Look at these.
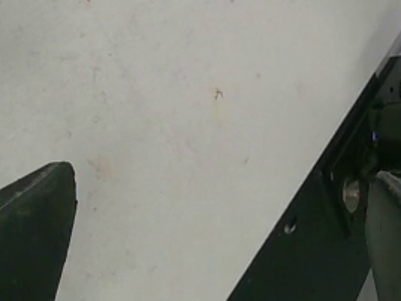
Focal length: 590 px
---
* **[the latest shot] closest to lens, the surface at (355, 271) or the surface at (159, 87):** The surface at (159, 87).
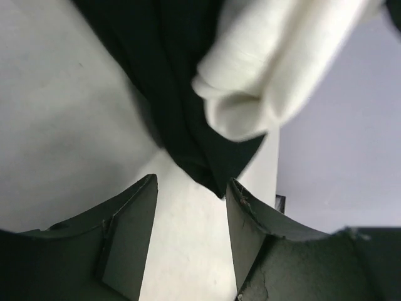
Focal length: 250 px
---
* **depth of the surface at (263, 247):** 2.4 inches.
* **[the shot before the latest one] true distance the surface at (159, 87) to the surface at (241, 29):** 3.4 inches.
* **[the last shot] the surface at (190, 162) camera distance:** 6.9 inches.
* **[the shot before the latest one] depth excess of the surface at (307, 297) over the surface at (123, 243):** 5.4 inches.
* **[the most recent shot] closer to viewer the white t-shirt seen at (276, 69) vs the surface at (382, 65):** The white t-shirt seen at (276, 69).
